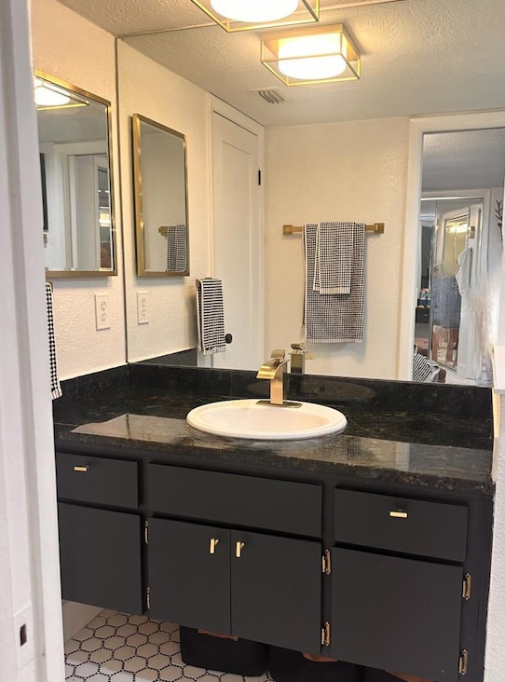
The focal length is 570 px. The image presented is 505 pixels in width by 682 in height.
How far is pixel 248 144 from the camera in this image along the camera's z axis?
82.9 inches

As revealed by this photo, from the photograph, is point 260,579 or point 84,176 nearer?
point 260,579

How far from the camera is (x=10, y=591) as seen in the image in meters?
0.57

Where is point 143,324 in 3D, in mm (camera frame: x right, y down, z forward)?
(-439, -67, 2311)

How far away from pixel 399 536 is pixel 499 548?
24cm

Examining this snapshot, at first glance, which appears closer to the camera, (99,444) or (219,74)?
(99,444)

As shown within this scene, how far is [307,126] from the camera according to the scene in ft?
6.57

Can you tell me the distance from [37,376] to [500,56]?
175cm

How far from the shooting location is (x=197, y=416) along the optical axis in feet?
6.05

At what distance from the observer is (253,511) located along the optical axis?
63.3 inches

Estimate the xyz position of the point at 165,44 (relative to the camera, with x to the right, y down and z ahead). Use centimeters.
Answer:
(-32, -109, 208)

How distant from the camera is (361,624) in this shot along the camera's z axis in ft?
5.08

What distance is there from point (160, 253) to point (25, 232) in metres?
1.76

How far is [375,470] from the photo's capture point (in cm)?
144

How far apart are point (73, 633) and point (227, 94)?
6.82ft

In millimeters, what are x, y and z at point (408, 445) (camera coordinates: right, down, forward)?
(446, 299, 1613)

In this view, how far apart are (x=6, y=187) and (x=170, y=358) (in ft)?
5.89

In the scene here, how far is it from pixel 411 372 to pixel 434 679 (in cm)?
91

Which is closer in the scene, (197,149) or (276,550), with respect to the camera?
(276,550)

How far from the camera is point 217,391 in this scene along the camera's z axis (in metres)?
2.22

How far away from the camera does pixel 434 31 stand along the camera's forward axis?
1.79 meters
